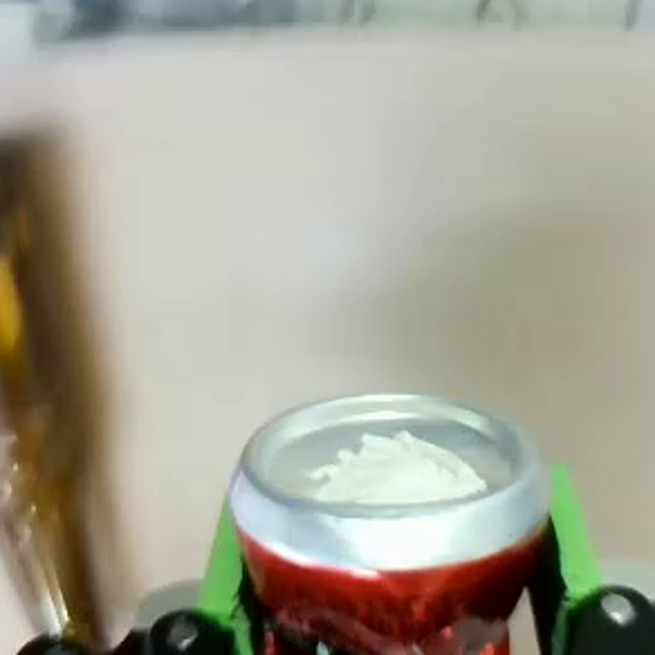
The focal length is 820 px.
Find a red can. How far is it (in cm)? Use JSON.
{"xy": [389, 575], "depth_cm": 10.9}
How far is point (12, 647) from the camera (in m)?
0.318
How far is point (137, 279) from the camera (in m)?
0.264
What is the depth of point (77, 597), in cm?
27.4
